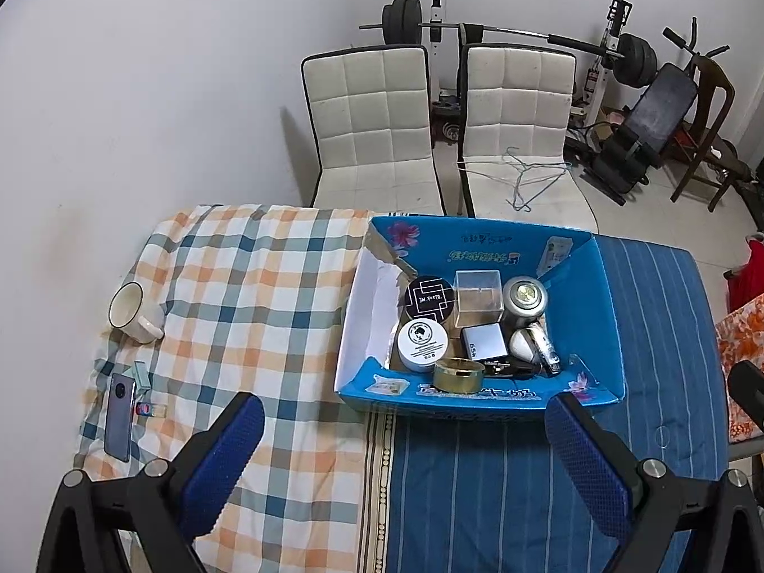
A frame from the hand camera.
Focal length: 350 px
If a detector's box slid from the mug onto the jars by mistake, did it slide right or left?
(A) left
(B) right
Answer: B
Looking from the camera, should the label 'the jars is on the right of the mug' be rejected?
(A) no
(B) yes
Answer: A
